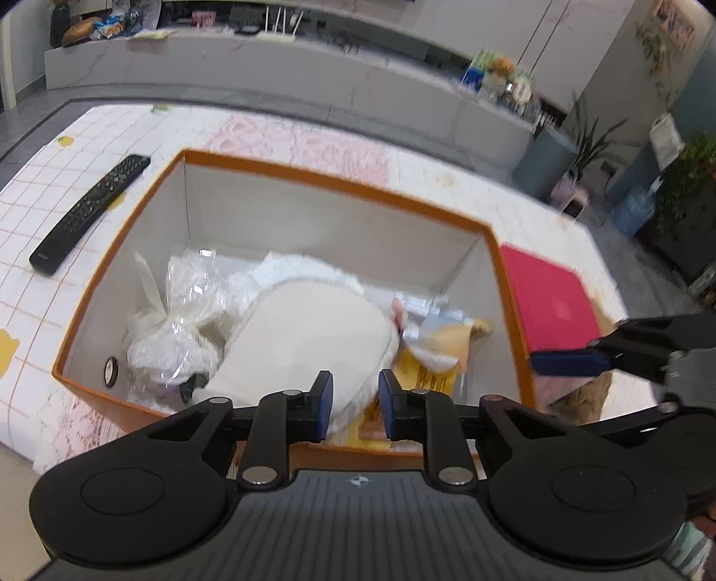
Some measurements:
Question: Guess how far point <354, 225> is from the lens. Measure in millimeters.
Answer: 325

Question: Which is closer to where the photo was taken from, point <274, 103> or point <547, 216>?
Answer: point <547, 216>

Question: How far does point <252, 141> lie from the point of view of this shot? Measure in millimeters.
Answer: 490

